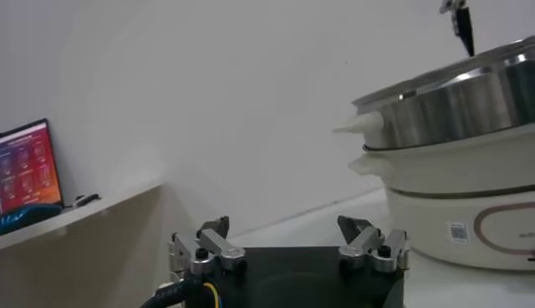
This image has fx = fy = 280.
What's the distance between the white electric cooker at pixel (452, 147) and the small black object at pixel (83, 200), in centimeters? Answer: 70.8 cm
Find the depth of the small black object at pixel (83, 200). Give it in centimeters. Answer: 62.5 cm
